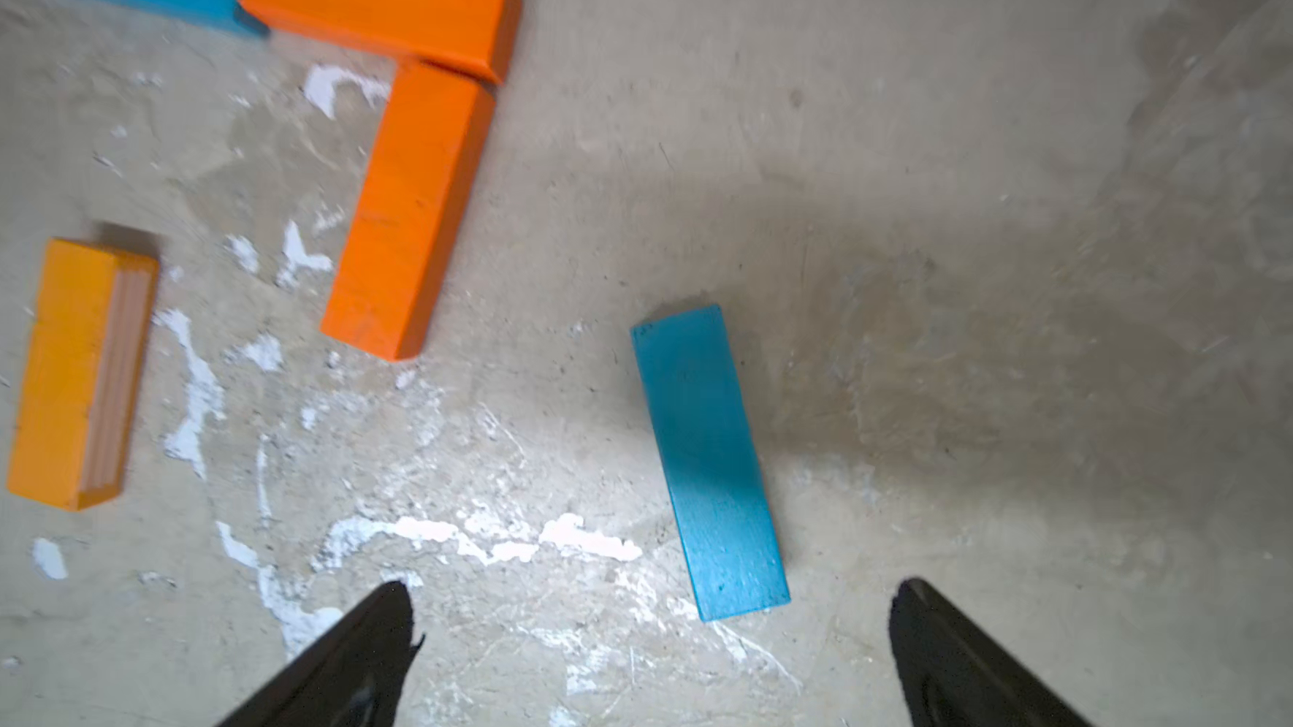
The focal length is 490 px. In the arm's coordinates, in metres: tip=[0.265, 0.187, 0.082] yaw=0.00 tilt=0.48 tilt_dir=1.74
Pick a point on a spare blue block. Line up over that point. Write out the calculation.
Spare blue block: pixel (706, 459)
Spot straight below the gripper: (668, 503)
Error right in the picture ≈ 0.012 m
Error up in the picture ≈ 0.013 m
Picture right, in the arm's axes = (cos(yaw), sin(yaw)) = (cos(0.00), sin(0.00)) = (1.000, 0.000)
Picture up, in the arm's axes = (-sin(yaw), cos(yaw)) = (0.000, 1.000)
Move = error right × picture right + error up × picture up = 0.012 × (1.000, 0.000) + 0.013 × (0.000, 1.000) = (0.012, 0.013) m
New position = tip + move = (0.265, 0.187) + (0.012, 0.013) = (0.277, 0.200) m
Length of the move = √(0.012² + 0.013²) = 0.018 m
Already lined up (within 0.02 m)? 0.018 < 0.02, so yes
